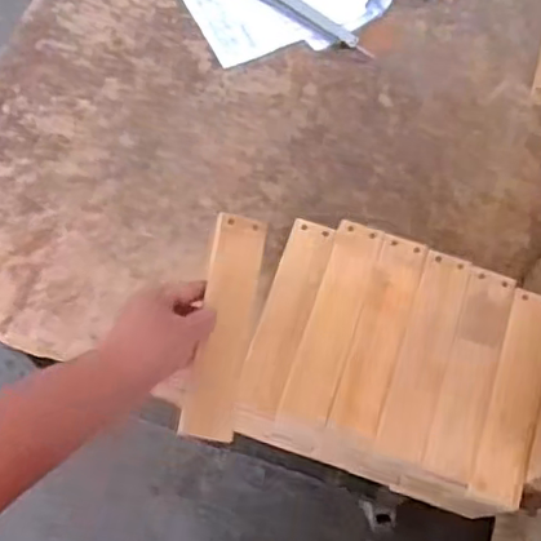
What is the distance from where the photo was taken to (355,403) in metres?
0.633

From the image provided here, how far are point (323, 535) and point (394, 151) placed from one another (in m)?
0.724

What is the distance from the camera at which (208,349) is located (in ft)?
1.980

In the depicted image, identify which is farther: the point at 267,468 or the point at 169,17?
the point at 267,468

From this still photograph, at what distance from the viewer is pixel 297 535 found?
4.379 feet

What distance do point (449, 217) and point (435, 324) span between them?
0.798ft

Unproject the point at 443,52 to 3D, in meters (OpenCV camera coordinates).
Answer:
(0.214, -0.270, 0.940)

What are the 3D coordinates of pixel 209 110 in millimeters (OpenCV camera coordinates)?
(-72, -189, 906)

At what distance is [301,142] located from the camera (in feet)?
2.927

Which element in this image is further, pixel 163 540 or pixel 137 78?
pixel 163 540

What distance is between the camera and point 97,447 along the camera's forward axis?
4.494 feet

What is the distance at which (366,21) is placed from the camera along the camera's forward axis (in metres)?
0.948

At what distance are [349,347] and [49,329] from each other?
0.326 metres

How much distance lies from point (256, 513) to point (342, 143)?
74.9cm

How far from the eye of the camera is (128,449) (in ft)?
4.320

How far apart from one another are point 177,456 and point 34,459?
900 millimetres

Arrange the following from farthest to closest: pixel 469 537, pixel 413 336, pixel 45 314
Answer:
pixel 469 537
pixel 45 314
pixel 413 336

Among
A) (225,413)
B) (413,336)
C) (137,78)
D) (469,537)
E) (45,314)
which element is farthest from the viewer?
(469,537)

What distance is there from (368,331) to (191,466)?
31.00 inches

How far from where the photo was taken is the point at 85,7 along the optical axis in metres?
0.966

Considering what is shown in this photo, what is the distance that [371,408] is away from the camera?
2.076 ft

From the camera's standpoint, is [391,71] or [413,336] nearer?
[413,336]

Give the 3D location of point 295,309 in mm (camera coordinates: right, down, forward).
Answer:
(22, 35, 699)
